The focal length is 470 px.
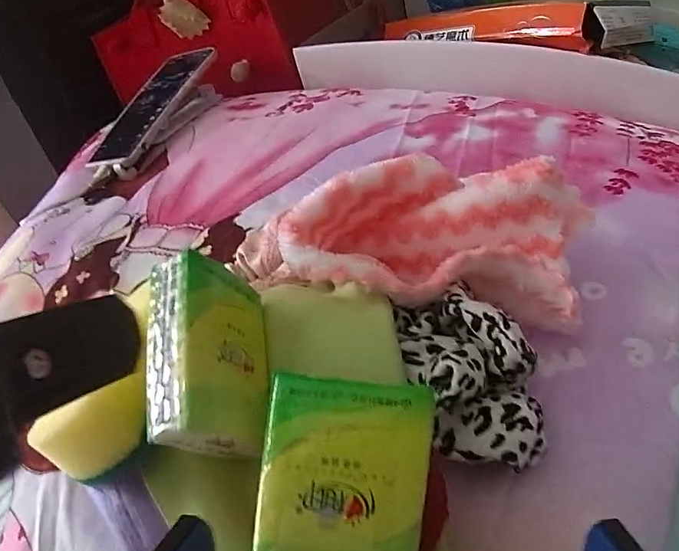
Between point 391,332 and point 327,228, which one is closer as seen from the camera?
point 391,332

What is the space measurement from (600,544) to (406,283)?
11.1cm

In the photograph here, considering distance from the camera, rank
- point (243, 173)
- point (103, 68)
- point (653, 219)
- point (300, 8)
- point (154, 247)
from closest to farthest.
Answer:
point (653, 219), point (154, 247), point (243, 173), point (300, 8), point (103, 68)

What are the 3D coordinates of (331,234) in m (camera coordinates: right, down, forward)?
(-0.003, -0.017, 0.187)

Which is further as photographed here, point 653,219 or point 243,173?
point 243,173

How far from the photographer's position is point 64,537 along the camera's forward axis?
0.174m

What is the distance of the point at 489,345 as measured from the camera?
15.2cm

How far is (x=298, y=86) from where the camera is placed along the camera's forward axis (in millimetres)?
475

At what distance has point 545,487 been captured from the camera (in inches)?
5.67

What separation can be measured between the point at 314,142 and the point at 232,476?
0.852ft

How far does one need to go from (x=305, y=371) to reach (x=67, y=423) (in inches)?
3.53

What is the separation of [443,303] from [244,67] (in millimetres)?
435

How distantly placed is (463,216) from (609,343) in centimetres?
8.5

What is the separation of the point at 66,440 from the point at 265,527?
0.084 meters

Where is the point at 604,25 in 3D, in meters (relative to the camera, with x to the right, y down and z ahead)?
(0.198, -0.218, 0.300)

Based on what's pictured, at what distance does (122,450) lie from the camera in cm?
13.8

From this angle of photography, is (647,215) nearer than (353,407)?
No

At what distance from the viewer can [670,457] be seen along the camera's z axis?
0.138 metres

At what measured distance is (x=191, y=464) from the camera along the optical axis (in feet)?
0.505

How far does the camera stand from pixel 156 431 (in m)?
0.128

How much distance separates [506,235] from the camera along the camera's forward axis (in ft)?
0.607

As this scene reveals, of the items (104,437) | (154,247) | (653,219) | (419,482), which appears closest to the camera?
(419,482)

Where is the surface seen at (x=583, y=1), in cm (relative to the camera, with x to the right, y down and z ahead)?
(18.2, -23.7, 30.1)
